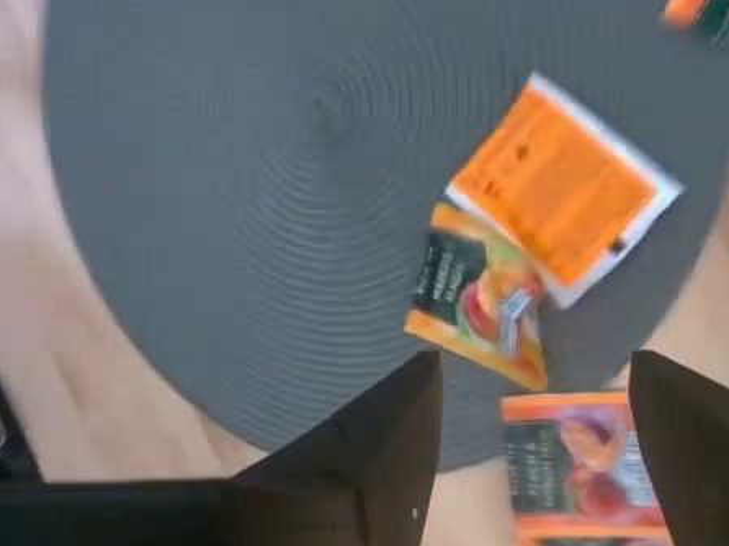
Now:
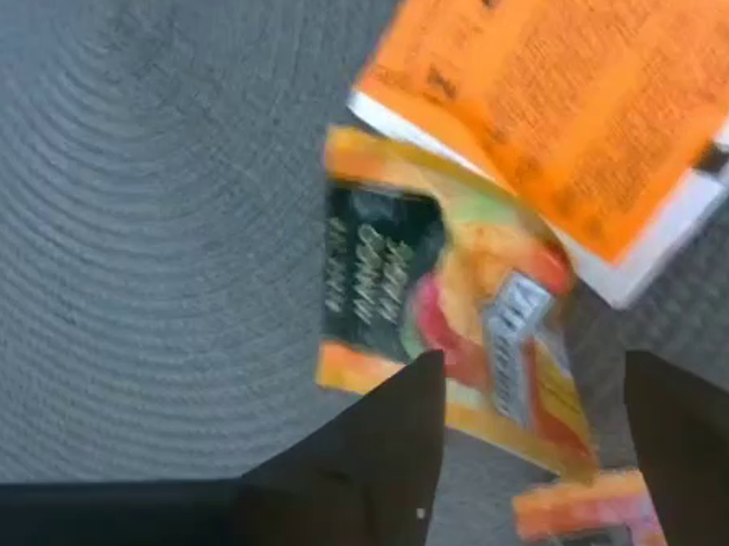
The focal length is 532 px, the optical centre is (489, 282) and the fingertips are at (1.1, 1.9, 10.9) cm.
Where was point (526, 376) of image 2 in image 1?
[516, 336]
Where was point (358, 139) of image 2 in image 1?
[448, 209]
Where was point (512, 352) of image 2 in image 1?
[511, 323]
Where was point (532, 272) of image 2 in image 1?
[526, 287]
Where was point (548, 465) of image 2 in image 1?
[521, 381]
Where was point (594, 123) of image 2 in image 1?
[564, 220]
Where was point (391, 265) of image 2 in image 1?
[456, 273]
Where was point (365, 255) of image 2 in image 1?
[443, 267]
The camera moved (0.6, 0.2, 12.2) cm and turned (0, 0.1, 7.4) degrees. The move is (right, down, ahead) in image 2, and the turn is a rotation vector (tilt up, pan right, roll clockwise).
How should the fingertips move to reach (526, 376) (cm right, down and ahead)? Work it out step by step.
Same point in image 1: (516, 336)
Lens distortion: small
With the camera's turn undone = (516, 336) rotated by (0, -0.1, -7.4) degrees = (522, 332)
Shift in y = 332 − 376 = -44 px
Pixels from centre = 332 − 282 = 50 px
Depth = (focal length × move down − pixels from centre × move ahead) / shift = (532 × 0.2 − 50 × 12.2) / (-44) = (106.4 − 610) / (-44) = -503.6 / (-44) = 11.4 cm
Right of the camera = (x − centre x) × depth / focal length = (526 − 489) × 11.4 / 532 = 0.8 cm
Down from the camera = (y − centre y) × depth / focal length = (376 − 282) × 11.4 / 532 = 2.0 cm
From the fingertips = (right, down, depth) − fingertips = (0.8, 2.0, 11.4) − (1.1, 1.9, 10.9) = (-0.3, 0.1, 0.5) cm
Between the fingers? yes
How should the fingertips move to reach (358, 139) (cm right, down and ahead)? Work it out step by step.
Same point in image 1: (448, 209)
Lens distortion: small
With the camera's turn undone = (448, 209) rotated by (0, -0.1, -7.4) degrees = (438, 215)
Shift in x = 438 − 358 = 80 px
Pixels from centre = 438 − 489 = -51 px
Depth = (focal length × move right − pixels from centre × move ahead) / shift = (532 × 0.6 − (-51) × 12.2) / 80 = (319.2 − (-622.2)) / 80 = 941.4 / 80 = 11.8 cm
Right of the camera = (x − centre x) × depth / focal length = (358 − 489) × 11.8 / 532 = -2.9 cm
Down from the camera = (y − centre y) × depth / focal length = (139 − 282) × 11.8 / 532 = -3.2 cm
From the fingertips = (right, down, depth) − fingertips = (-2.9, -3.2, 11.8) − (1.1, 1.9, 10.9) = (-4.0, -5.1, 0.9) cm
Between the fingers? no
